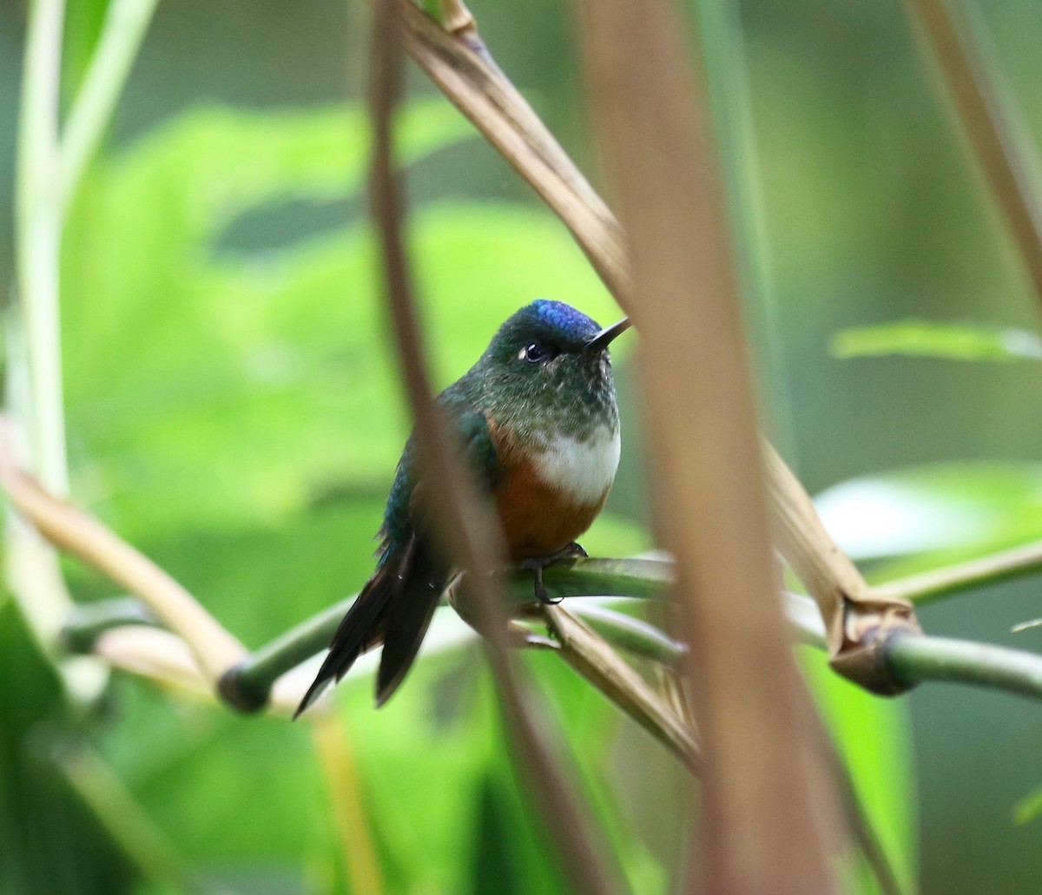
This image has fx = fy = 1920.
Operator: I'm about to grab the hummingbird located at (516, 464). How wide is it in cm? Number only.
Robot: 3.1
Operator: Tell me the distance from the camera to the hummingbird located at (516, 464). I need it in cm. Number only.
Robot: 29.3
